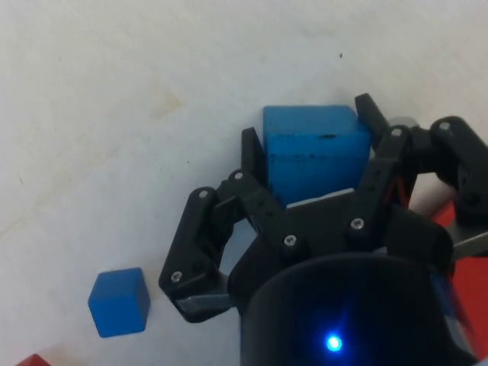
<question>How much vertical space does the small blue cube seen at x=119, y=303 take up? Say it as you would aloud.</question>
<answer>Three centimetres.</answer>
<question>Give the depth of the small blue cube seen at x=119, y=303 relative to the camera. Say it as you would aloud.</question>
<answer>Twenty-eight centimetres.</answer>
